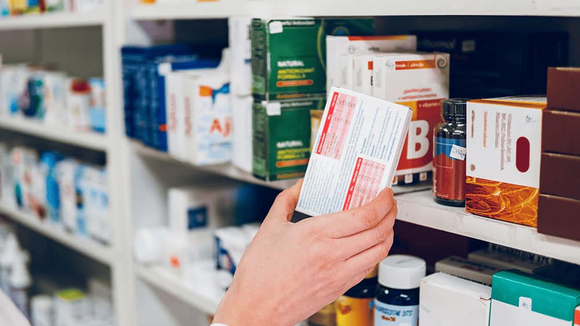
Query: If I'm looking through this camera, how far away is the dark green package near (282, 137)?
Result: It's about 118.4 centimeters away.
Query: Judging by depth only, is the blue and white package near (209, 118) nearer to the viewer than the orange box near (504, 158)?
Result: No
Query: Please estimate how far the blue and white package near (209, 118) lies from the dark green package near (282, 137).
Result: Close to 13.8 centimeters.
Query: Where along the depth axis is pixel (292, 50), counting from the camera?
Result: Pixel (292, 50) sits about 116.1 centimeters away.
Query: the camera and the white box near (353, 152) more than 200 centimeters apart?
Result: No
